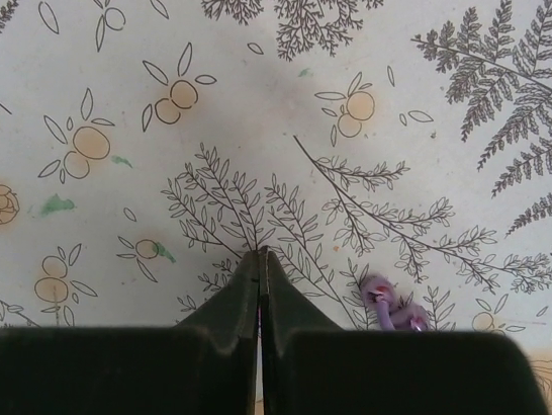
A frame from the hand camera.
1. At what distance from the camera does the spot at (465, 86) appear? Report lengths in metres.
0.140
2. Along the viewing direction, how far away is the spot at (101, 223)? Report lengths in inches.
5.7
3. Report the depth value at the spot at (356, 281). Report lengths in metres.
0.159
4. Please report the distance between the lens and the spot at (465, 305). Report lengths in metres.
0.165
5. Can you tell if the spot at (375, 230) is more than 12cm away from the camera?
yes
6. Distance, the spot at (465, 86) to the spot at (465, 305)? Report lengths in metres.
0.087
